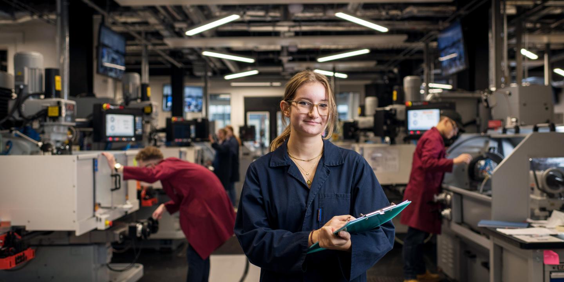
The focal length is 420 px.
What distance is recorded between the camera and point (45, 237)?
11.3 ft

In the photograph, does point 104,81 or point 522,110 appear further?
point 104,81

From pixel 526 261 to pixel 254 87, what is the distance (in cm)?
1297

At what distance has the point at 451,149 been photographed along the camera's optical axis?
4191mm

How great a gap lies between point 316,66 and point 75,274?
28.3 feet

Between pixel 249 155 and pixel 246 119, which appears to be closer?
pixel 249 155

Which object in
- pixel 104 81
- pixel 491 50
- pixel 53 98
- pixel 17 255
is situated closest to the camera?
pixel 17 255

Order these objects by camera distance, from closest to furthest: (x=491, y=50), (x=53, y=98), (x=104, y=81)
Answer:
(x=53, y=98) < (x=491, y=50) < (x=104, y=81)

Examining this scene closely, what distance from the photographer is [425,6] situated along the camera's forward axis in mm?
7445

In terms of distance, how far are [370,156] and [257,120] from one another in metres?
10.1

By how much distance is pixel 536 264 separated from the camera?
2512 mm

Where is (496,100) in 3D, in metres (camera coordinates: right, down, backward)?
(2.17, -0.41, -4.27)

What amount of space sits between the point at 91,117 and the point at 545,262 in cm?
469

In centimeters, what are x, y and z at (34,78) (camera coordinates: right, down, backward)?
(-214, -54, -364)

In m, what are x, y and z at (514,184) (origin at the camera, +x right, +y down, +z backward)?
(1.63, 0.30, -2.95)

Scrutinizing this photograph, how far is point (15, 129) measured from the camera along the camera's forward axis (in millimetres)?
3424

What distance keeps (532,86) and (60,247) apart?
4.50 m

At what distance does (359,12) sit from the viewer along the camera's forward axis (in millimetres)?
7547

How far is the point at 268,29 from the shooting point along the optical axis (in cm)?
859

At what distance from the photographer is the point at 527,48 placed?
8.45 m

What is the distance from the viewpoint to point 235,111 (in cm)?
1506

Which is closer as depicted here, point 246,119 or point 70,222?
point 70,222

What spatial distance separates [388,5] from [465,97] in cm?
322
